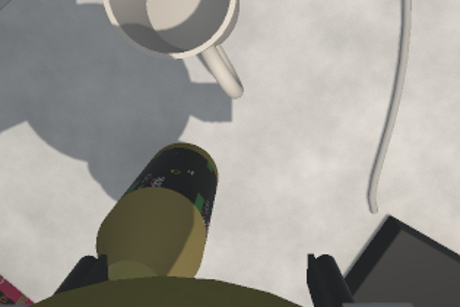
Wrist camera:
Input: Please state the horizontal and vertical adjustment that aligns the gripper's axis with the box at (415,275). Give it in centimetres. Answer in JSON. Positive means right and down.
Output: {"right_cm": 14.8, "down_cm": 9.8}
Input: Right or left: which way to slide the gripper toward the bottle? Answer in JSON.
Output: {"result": "left"}
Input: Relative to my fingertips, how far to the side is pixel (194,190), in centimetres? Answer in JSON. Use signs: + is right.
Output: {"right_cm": -1.5}
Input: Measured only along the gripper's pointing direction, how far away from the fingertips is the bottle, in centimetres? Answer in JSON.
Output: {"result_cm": 6.0}
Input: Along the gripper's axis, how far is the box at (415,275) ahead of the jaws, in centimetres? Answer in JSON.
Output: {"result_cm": 15.2}
